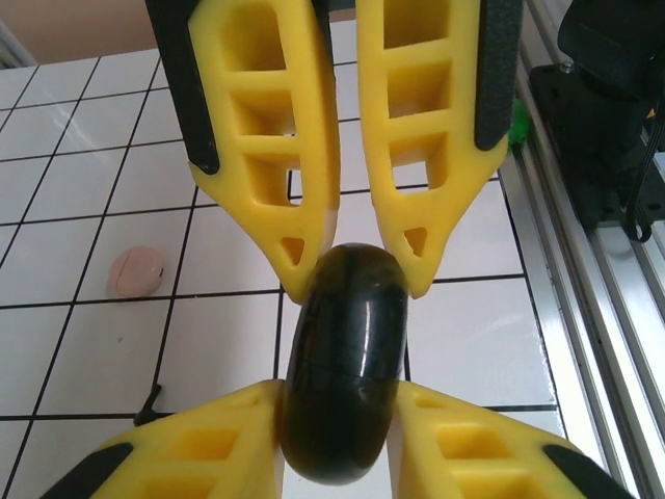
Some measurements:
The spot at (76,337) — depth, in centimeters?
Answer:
36.0 centimeters
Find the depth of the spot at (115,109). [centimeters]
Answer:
52.2 centimeters
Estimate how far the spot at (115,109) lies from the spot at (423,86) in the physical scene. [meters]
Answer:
0.555 meters
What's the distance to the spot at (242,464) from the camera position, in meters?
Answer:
0.057 meters
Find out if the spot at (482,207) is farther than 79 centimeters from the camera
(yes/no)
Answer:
No
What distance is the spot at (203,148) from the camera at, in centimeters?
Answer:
7.7 centimeters
